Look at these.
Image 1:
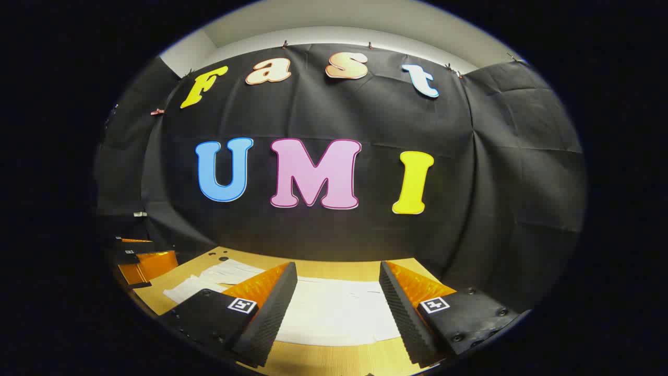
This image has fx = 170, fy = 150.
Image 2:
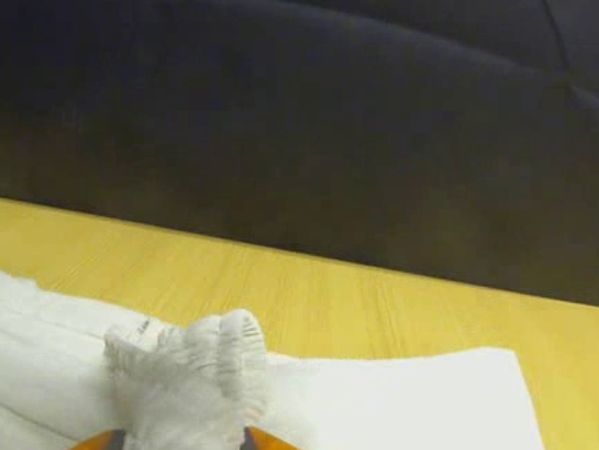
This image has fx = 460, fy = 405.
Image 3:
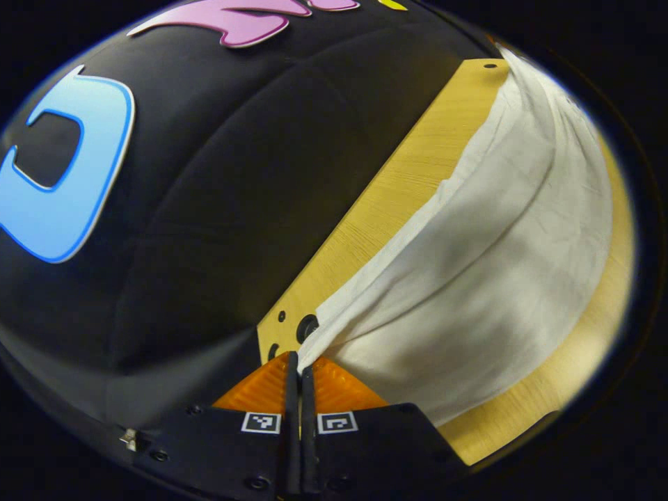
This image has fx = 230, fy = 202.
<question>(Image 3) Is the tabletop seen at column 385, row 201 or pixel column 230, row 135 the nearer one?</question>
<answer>pixel column 230, row 135</answer>
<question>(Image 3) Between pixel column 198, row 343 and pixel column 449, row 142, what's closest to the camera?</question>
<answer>pixel column 449, row 142</answer>
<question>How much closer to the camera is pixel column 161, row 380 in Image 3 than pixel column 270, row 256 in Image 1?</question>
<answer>42.8 centimetres</answer>
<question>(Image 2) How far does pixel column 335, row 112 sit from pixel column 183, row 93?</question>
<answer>12.4 centimetres</answer>
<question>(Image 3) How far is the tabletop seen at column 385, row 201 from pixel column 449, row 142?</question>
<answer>16.3 centimetres</answer>
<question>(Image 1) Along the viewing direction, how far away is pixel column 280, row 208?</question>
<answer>64.4 centimetres</answer>
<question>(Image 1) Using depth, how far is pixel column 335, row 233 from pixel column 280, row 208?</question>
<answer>25.3 centimetres</answer>
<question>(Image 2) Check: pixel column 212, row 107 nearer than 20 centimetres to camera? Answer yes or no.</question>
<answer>no</answer>
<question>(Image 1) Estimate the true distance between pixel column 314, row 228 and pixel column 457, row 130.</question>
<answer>87.9 centimetres</answer>
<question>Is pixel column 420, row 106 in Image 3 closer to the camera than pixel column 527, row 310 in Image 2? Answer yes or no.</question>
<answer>yes</answer>
